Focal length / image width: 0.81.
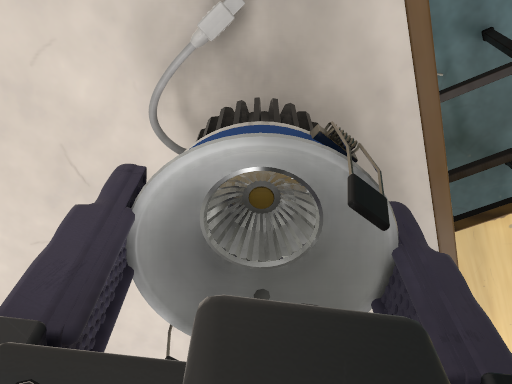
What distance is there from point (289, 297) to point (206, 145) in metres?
0.07

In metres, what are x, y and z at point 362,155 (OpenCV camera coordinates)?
(0.062, -0.021, 0.244)

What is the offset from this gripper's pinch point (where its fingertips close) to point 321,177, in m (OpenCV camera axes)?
(0.020, -0.013, -0.021)

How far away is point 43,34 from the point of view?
0.693ft

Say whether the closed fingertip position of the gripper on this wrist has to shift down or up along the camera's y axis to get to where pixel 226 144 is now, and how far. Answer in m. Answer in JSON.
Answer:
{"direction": "up", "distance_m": 0.021}

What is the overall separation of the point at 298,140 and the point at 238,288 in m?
0.07

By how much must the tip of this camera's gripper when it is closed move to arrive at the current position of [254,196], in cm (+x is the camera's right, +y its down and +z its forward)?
(-0.2, -0.7, 0.9)

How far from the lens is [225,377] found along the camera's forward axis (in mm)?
44

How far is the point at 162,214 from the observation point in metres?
0.14

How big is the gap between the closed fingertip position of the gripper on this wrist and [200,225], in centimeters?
2.3

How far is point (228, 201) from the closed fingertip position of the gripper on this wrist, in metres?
0.01

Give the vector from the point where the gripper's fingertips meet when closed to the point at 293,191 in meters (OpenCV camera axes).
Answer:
(0.013, -0.009, 0.003)

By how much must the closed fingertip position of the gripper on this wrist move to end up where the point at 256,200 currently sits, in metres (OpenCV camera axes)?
(-0.001, -0.005, 0.010)

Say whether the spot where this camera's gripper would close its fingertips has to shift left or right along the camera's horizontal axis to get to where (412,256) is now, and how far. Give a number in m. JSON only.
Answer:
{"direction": "right", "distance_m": 0.045}

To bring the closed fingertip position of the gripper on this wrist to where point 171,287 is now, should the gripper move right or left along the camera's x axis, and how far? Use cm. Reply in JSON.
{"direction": "left", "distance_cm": 3.2}

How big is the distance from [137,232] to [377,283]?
0.08 meters

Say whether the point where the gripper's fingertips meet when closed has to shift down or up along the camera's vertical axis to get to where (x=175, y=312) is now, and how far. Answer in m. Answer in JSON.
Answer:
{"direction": "down", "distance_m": 0.034}

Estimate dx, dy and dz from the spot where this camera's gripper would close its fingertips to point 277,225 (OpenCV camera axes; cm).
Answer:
(0.7, 0.5, 1.2)

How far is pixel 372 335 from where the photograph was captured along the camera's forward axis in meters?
0.05

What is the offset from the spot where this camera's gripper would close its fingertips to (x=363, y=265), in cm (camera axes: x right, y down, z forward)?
(3.5, 1.7, -1.5)
